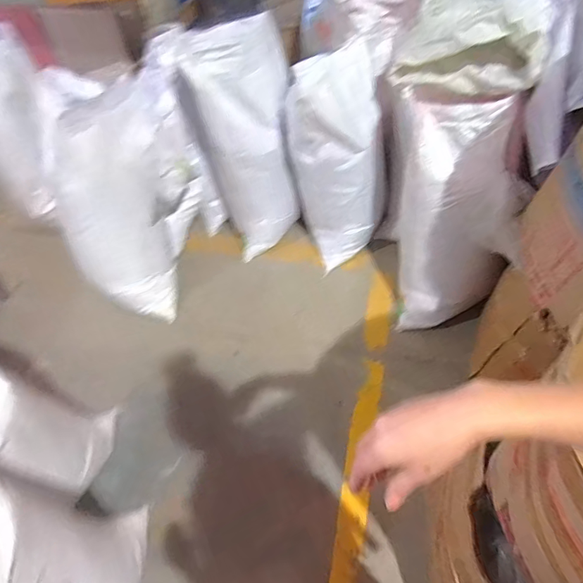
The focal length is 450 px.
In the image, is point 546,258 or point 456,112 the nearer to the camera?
point 546,258

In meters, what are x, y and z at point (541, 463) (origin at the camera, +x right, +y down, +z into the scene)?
(0.310, 0.213, 0.555)

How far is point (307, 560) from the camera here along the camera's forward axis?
4.281 feet

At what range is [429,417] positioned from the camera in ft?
1.294

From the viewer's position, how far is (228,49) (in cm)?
143.7

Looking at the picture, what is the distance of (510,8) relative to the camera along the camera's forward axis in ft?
4.121

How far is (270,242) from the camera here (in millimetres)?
1912

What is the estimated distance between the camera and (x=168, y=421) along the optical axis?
1.522 metres

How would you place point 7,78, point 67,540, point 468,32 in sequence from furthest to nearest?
1. point 7,78
2. point 468,32
3. point 67,540

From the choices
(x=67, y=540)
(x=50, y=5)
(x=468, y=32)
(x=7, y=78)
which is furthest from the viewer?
(x=50, y=5)

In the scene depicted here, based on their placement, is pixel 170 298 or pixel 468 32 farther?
pixel 170 298

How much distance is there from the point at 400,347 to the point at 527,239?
0.649m

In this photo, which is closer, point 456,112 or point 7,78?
point 456,112

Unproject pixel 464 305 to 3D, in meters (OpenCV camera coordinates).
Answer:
(0.568, 0.045, 1.473)

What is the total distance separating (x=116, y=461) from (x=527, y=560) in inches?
46.78

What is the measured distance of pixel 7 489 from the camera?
91.8 cm

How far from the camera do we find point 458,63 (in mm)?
1367

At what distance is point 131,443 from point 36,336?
615mm

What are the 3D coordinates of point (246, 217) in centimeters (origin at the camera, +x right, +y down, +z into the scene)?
(-18.5, -30.4, 185.2)

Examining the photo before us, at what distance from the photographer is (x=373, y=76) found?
1.563 m

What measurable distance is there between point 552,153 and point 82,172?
135.7 cm

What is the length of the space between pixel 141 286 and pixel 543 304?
4.355ft

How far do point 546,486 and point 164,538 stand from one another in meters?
1.123
